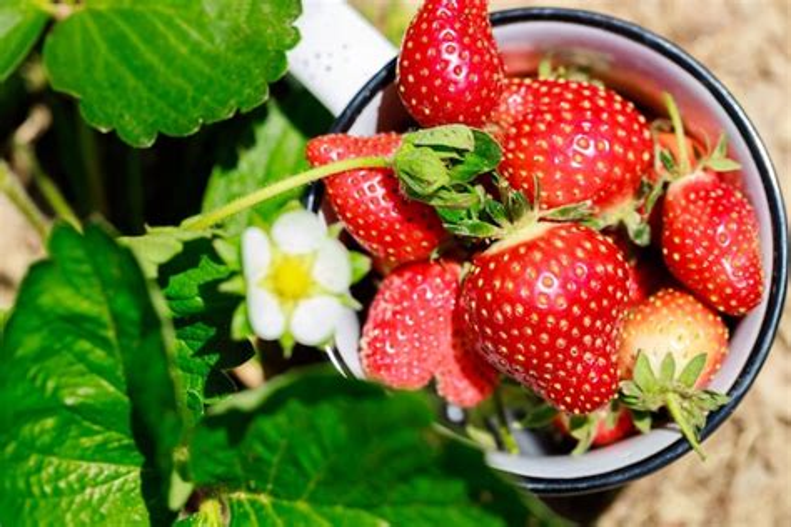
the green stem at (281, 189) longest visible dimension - 0.038 metres
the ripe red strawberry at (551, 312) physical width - 0.034 metres
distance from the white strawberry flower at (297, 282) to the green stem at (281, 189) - 0.017 metres
